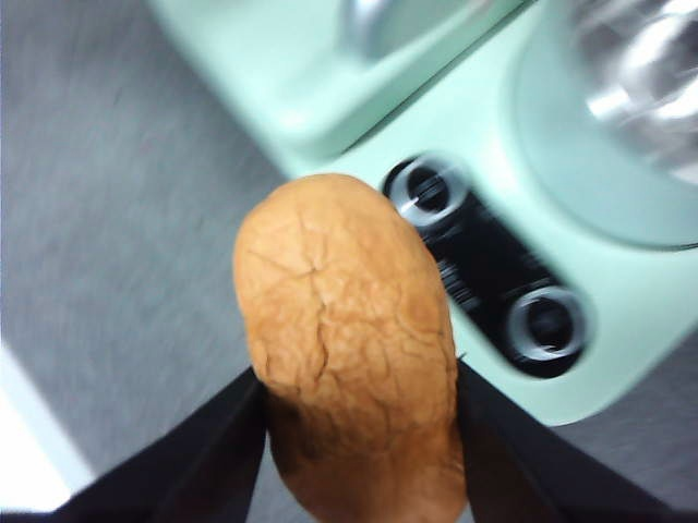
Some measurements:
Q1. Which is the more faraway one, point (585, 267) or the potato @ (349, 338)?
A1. Point (585, 267)

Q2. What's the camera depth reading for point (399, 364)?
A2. 10.2 centimeters

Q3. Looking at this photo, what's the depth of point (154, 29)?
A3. 36.2 centimeters

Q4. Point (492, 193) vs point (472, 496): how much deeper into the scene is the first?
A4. 16.2 centimeters

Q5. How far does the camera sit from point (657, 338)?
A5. 24.4 centimeters

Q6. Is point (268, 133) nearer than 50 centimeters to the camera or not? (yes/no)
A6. Yes

